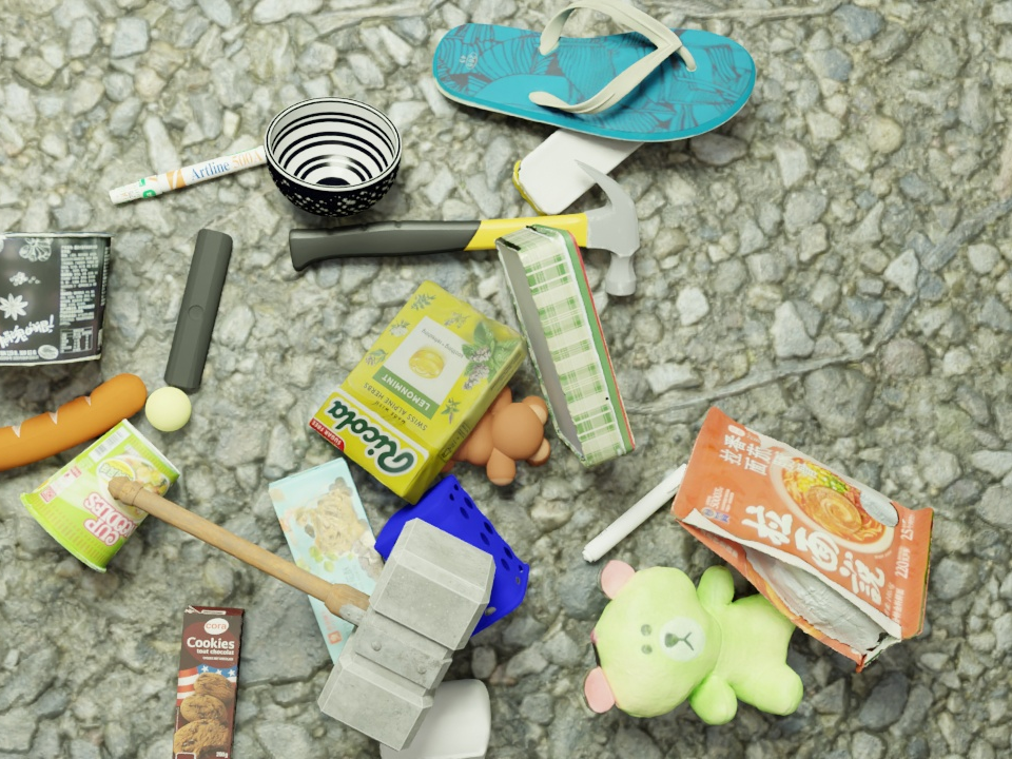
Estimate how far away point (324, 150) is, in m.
0.84
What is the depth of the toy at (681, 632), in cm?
88.4
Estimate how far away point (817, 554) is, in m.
0.84
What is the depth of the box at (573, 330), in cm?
84.9
